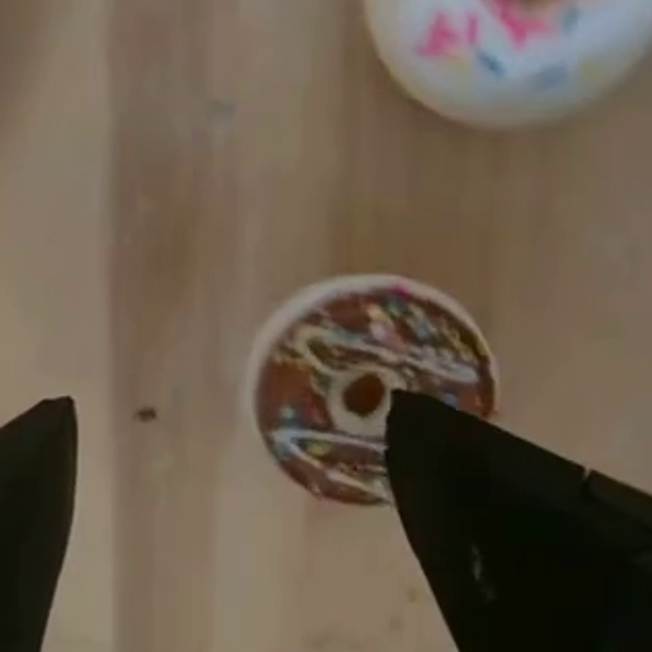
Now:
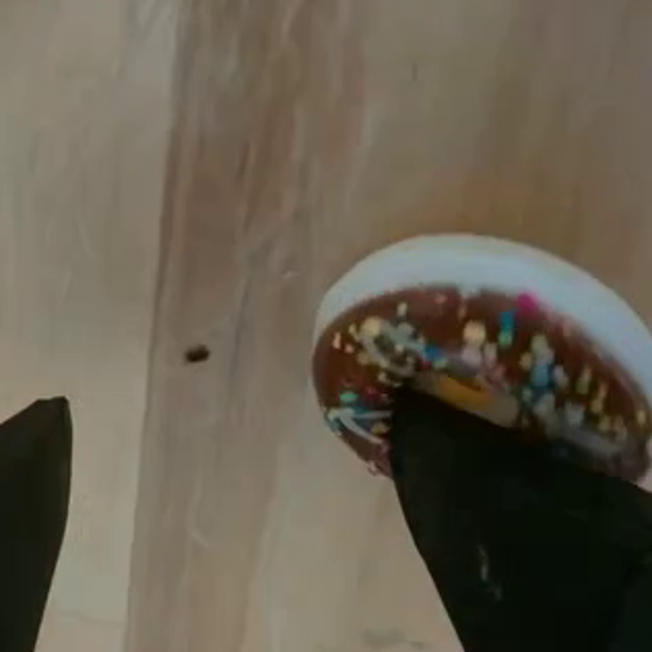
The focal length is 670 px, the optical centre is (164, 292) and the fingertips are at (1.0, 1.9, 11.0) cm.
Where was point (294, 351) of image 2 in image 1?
[220, 403]
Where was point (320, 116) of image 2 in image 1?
[215, 226]
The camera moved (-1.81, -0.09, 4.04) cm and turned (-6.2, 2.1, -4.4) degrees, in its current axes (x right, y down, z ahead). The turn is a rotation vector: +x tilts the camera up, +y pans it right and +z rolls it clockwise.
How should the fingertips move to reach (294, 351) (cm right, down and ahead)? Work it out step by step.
Match in image 1: (220, 403)
Lens distortion: small
Corrected for the turn = (220, 403) rotated by (6.2, -2.1, 4.4) degrees = (189, 332)
Disparity in x = 189 - 294 = -105 px
Pixels from centre = 189 - 164 = 25 px
Depth = (focal length * move right - pixels from centre * move ahead) / disparity = (670 * (-1.81) - 25 * 4.04) / (-105) = (-1212.7 - 101) / (-105) = -1313.7 / (-105) = 12.5 cm
Right of the camera = (x - centre x) * depth / focal length = (294 - 164) * 12.5 / 670 = 2.4 cm
Down from the camera = (y - centre y) * depth / focal length = (351 - 292) * 12.5 / 670 = 1.1 cm
Offset = (right, down, depth) - fingertips = (2.4, 1.1, 12.5) - (1.0, 1.9, 11.0) = (1.4, -0.8, 1.5) cm
Would the fingertips close on that exact spot? no
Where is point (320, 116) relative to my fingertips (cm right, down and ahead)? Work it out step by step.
Match in image 1: (215, 226)
Lens distortion: small
Corrected for the turn = (215, 226) rotated by (6.2, -2.1, 4.4) degrees = (199, 155)
Disparity in x = 199 - 320 = -121 px
Pixels from centre = 199 - 164 = 35 px
Depth = (focal length * move right - pixels from centre * move ahead) / disparity = (670 * (-1.81) - 35 * 4.04) / (-121) = (-1212.7 - 141.4) / (-121) = -1354.1 / (-121) = 11.2 cm
Right of the camera = (x - centre x) * depth / focal length = (320 - 164) * 11.2 / 670 = 2.6 cm
Down from the camera = (y - centre y) * depth / focal length = (116 - 292) * 11.2 / 670 = -2.9 cm
Offset = (right, down, depth) - fingertips = (2.6, -2.9, 11.2) - (1.0, 1.9, 11.0) = (1.6, -4.8, 0.2) cm
Would the fingertips close on that exact spot? no
